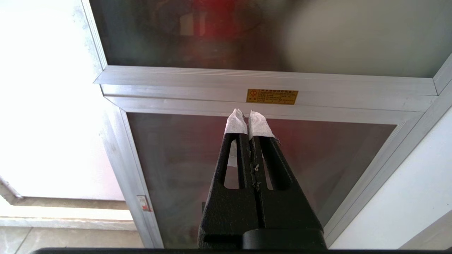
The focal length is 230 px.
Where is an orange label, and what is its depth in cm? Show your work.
Pixel: (272, 97)
Opposite edges: (246, 95), (296, 98)
Size in pixels = sqrt((296 - 246)^2 + (98 - 95)^2) = 50 px
Physical size ≈ 8.7 cm
Distance from the camera = focal length * physical size / size in pixels = 230 * 8.7 / 50 = 40.0 cm
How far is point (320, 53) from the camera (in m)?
0.35
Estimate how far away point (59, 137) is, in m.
0.74
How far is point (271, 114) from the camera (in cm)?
41.5
